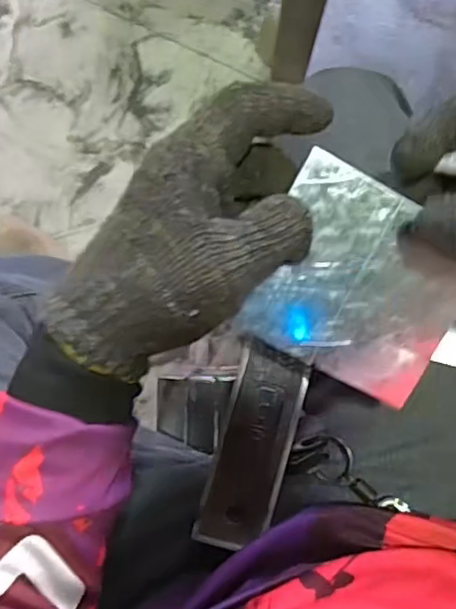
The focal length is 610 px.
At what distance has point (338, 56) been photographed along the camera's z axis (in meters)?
0.814

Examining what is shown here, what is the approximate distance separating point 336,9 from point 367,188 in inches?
23.42

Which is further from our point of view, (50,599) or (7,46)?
(7,46)

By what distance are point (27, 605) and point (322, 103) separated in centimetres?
26.2

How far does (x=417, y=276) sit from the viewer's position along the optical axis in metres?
0.311

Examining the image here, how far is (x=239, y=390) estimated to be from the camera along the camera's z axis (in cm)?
38.9

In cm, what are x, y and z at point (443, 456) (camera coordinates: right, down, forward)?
(13.7, 9.7, 37.2)

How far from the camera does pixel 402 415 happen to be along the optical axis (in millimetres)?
388

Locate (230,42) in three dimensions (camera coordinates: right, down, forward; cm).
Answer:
(0.8, -39.0, 93.1)

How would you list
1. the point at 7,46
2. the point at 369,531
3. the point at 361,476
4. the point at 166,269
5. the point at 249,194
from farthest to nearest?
1. the point at 7,46
2. the point at 361,476
3. the point at 369,531
4. the point at 249,194
5. the point at 166,269

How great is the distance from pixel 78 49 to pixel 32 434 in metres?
0.796

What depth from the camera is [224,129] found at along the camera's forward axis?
0.277 m

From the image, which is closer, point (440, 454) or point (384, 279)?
point (384, 279)

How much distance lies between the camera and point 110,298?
0.271 m

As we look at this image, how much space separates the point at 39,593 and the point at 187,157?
20.2 centimetres

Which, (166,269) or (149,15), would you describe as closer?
(166,269)

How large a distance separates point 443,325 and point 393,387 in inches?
1.69

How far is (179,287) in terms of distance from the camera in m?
0.267

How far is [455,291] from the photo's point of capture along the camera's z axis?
0.308 m

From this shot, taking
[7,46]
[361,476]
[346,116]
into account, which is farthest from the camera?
[7,46]

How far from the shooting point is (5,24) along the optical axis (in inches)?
36.66

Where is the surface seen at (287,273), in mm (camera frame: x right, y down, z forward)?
(31, -16, 315)

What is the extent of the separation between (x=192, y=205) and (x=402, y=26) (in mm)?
658
